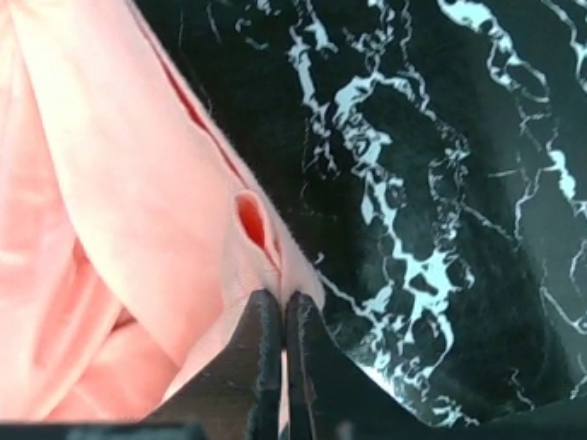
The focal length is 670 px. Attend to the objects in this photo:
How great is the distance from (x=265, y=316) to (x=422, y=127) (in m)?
0.28

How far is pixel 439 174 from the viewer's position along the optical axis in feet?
1.28

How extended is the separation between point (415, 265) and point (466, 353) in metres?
0.06

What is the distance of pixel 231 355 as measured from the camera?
0.11 metres

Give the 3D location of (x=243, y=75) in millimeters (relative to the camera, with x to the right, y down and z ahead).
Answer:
(-30, -84, 393)

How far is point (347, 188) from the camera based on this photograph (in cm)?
39.1

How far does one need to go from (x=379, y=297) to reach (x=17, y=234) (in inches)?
8.26

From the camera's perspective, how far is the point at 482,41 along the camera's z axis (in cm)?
38.6

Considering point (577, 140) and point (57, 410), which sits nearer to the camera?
point (57, 410)

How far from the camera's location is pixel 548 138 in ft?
1.27

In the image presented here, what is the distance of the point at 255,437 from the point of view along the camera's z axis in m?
0.07

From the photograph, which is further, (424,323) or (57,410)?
(424,323)

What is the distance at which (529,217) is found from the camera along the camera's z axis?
1.270 ft

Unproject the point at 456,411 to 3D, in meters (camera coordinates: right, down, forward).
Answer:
(0.096, 0.113, 0.392)

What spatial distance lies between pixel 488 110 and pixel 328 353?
31.3 centimetres

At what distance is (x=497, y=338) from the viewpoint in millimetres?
390
